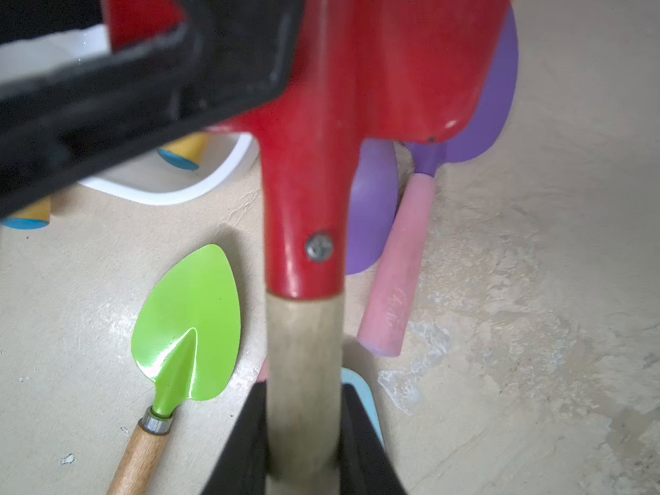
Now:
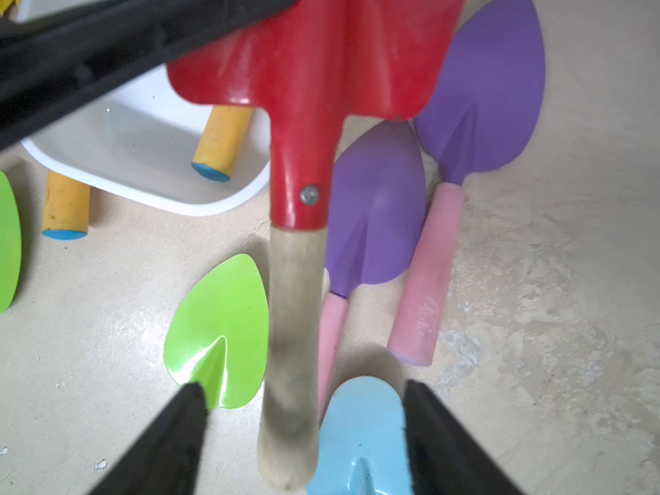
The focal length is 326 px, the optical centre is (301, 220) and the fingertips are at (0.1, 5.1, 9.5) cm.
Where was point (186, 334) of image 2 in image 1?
[155, 327]
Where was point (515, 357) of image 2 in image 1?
[482, 346]
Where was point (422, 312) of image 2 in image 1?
[391, 303]
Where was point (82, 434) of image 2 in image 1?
[48, 429]
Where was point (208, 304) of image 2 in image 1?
[178, 296]
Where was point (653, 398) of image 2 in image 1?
[612, 384]
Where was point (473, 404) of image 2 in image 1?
[441, 393]
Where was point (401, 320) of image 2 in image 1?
[371, 311]
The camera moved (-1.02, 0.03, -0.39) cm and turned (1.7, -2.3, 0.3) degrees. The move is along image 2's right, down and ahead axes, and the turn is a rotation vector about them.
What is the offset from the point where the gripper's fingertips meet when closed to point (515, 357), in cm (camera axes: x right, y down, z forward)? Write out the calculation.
Same point in image 1: (482, 346)
Lens distortion: small
With the camera's turn undone = (482, 346) rotated by (-1.7, 2.3, -0.3) degrees = (503, 359)
Disparity in x = 503 - 515 = -12 px
Pixels from centre = 503 - 301 = 202 px
Depth = (focal length * move right - pixels from centre * move ahead) / disparity = (326 * (-1.02) - 202 * (-0.39)) / (-12) = (-332.52 - (-78.78)) / (-12) = -253.74 / (-12) = 21.1 cm
Right of the camera ≈ 13.8 cm
Down from the camera ≈ 8.4 cm
Offset = (right, down, depth) - fingertips = (13.8, 8.4, 21.1) - (0.1, 5.1, 9.5) = (13.7, 3.3, 11.6) cm
Between the fingers? no
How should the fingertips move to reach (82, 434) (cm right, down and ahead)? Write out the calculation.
Same point in image 1: (48, 429)
Lens distortion: small
With the camera's turn undone = (48, 429) rotated by (-1.7, 2.3, -0.3) degrees = (65, 438)
Disparity in x = 65 - 82 = -17 px
Pixels from centre = 65 - 301 = -236 px
Depth = (focal length * move right - pixels from centre * move ahead) / disparity = (326 * (-1.02) - (-236) * (-0.39)) / (-17) = (-332.52 - 92.04) / (-17) = -424.56 / (-17) = 25.0 cm
Right of the camera ≈ -16.9 cm
Down from the camera ≈ 15.4 cm
Offset = (right, down, depth) - fingertips = (-16.9, 15.4, 25.0) - (0.1, 5.1, 9.5) = (-17.0, 10.3, 15.5) cm
Between the fingers? no
